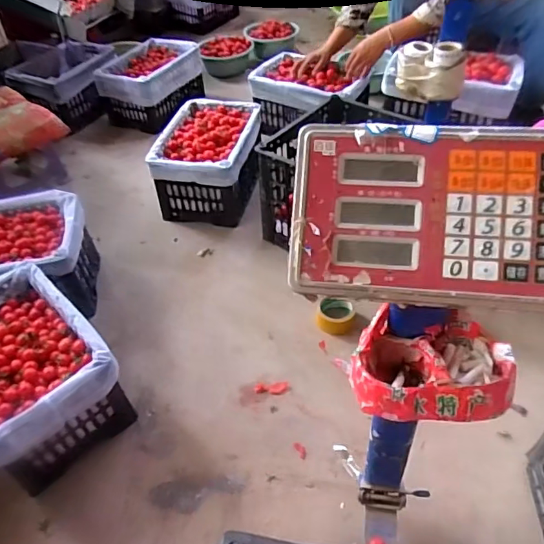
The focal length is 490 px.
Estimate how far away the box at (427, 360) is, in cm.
48.8
